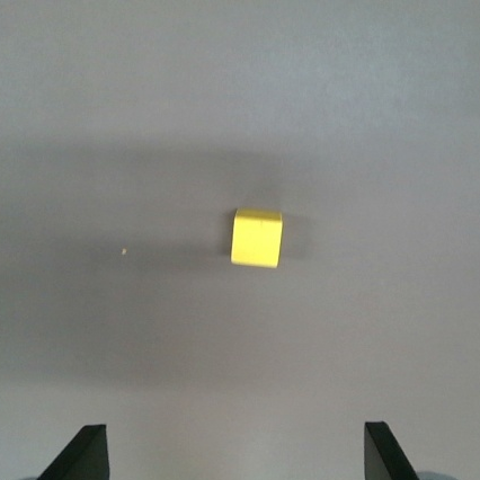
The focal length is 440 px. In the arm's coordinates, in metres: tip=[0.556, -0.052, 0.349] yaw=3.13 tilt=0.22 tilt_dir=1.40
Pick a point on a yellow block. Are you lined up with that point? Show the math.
Yellow block: at (255, 239)
Going straight down, the gripper lands at: (262, 235)
Error right in the picture ≈ -0.007 m
Error up in the picture ≈ -0.005 m
Picture right, in the arm's axes = (cos(yaw), sin(yaw)) = (cos(3.13), sin(3.13)) = (-1.000, 0.012)
Picture up, in the arm's axes = (-sin(yaw), cos(yaw)) = (-0.012, -1.000)
Move = error right × picture right + error up × picture up = -0.007 × (-1.000, 0.012) + (-0.005) × (-0.012, -1.000) = (0.007, 0.005) m
Target = tip + move = (0.556, -0.052) + (0.007, 0.005) = (0.563, -0.047) m
Length of the move = √(0.007² + 0.005²) = 0.009 m
Lined up (within 0.02 m)? 0.009 < 0.02, so yes
